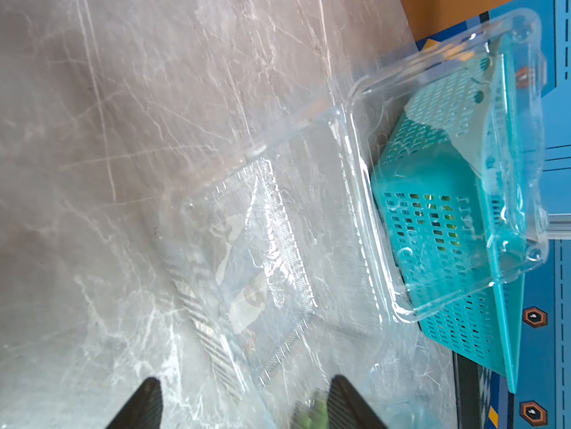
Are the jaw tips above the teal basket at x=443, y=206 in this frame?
No.

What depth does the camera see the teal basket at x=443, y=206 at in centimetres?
27.1 centimetres.

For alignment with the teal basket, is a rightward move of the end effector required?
Yes.

